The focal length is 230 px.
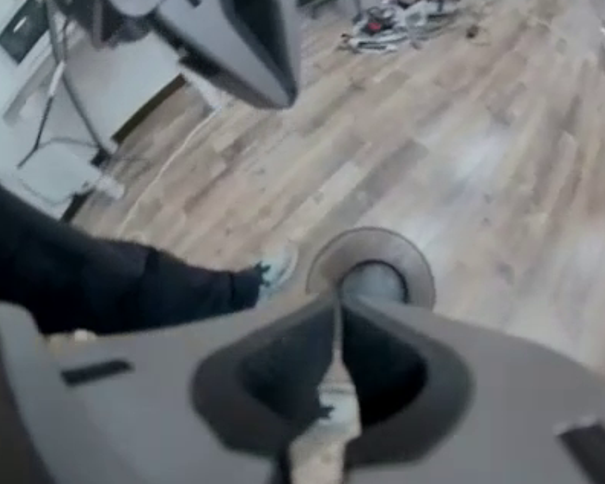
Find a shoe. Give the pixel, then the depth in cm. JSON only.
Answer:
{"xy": [275, 266], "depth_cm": 69.8}

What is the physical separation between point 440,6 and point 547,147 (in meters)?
1.032

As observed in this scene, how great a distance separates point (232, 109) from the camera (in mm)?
1044

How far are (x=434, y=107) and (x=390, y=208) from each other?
1.598 ft

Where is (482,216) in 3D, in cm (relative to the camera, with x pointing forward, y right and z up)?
(57.8, 54.9, 5.4)

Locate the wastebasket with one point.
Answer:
[372,266]

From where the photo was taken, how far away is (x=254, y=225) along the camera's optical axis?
822 mm

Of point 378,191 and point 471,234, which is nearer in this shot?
point 471,234

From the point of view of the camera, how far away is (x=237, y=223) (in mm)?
846

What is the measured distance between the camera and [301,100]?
36.30 inches

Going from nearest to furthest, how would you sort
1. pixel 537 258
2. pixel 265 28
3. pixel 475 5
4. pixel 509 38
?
1. pixel 265 28
2. pixel 537 258
3. pixel 509 38
4. pixel 475 5

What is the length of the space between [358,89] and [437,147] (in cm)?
46.1

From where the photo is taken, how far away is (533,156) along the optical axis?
535 millimetres

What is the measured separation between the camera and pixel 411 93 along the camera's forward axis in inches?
29.55

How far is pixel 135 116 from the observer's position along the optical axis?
1.261 metres

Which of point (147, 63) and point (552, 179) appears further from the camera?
point (147, 63)

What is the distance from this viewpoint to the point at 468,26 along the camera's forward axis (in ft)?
2.388

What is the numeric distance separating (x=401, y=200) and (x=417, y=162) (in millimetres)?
160

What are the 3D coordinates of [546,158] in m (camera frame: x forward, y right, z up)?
(0.515, 0.882, 0.251)
